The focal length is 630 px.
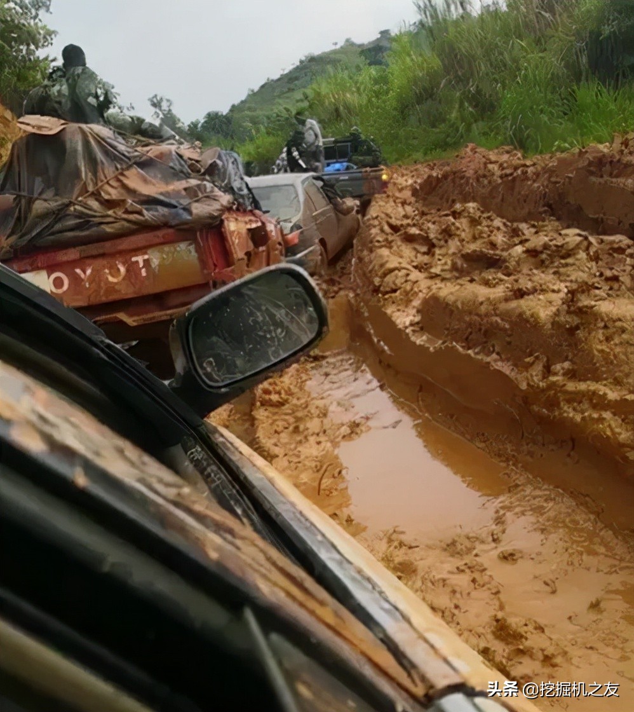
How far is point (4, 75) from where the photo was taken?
12.8m

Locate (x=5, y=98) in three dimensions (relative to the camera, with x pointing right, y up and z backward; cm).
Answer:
(-641, 528, -1293)

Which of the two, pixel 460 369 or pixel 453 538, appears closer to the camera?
pixel 453 538

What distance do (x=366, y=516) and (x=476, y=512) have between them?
0.63 m

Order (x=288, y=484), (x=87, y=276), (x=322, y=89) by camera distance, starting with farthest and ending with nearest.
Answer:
(x=322, y=89)
(x=87, y=276)
(x=288, y=484)

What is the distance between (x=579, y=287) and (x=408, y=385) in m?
1.60

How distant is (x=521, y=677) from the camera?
7.80 ft

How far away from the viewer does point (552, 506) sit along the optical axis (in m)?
3.31

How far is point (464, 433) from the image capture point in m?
4.17

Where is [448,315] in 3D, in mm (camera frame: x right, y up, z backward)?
(948, 292, -4543)

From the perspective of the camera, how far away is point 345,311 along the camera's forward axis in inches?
262

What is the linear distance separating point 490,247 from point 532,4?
10.5m

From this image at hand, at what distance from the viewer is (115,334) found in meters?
4.24

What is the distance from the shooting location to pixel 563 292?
12.6ft

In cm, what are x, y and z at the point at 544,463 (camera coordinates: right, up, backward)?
(128, -60, -354)

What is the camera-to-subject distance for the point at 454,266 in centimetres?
515

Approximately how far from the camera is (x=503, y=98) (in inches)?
447

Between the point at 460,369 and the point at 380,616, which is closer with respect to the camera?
the point at 380,616

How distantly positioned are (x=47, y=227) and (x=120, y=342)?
35.4 inches

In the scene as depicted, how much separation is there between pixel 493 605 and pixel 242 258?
8.80ft

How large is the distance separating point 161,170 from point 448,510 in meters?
2.96

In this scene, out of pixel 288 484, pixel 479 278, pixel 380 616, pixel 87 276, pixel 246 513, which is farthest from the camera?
pixel 479 278

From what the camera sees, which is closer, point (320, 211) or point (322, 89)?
point (320, 211)
